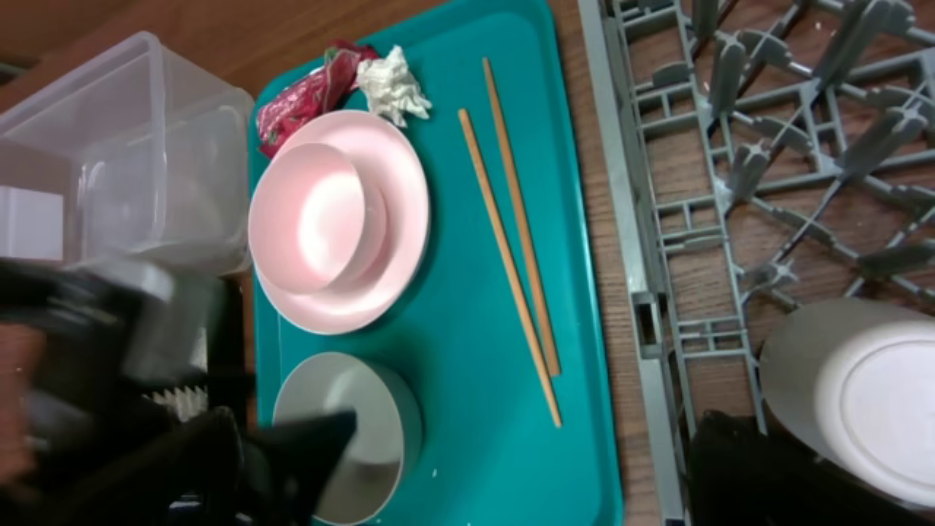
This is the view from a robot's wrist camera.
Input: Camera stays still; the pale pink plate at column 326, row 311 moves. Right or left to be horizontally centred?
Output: right
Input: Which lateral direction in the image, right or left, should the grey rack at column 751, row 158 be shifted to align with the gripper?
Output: left
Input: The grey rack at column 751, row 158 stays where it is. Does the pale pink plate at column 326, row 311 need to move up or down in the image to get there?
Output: up
